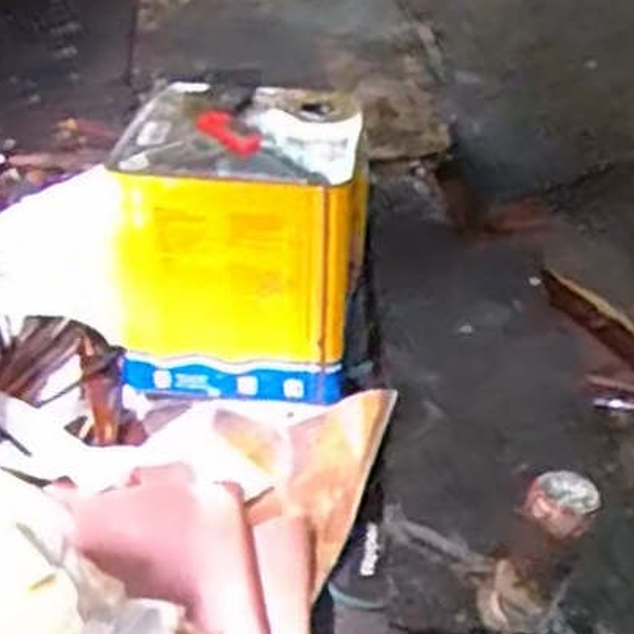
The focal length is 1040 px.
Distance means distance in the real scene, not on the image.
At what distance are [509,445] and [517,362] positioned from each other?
0.212 m

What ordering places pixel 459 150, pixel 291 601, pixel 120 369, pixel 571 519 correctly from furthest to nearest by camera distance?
1. pixel 459 150
2. pixel 120 369
3. pixel 291 601
4. pixel 571 519

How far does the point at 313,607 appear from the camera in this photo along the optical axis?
910mm

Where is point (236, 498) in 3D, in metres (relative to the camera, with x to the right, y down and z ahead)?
(-0.078, 0.175, 0.999)

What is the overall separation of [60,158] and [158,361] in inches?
24.05

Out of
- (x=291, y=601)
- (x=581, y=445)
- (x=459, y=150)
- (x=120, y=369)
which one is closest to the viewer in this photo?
(x=291, y=601)

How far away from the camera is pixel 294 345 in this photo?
1.081m

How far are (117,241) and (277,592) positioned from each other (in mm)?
422

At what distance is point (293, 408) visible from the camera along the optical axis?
3.607 ft

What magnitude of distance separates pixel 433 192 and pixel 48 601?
99.8 cm

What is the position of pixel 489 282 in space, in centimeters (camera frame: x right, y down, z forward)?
(20.8, -4.2, 124.8)

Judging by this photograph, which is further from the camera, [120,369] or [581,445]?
[120,369]

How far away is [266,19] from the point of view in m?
1.967

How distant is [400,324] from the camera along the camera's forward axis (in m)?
1.171

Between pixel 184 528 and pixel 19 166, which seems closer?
pixel 184 528

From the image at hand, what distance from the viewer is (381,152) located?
5.055 feet

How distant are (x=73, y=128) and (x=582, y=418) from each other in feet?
2.863

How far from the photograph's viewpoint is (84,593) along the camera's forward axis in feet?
2.540

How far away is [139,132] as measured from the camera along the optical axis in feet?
3.525

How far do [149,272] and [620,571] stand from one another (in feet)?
1.802

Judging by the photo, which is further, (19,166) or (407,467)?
(19,166)

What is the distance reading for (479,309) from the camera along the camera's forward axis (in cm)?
120.9

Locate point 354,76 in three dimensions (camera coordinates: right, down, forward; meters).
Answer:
(0.067, -0.420, 1.823)
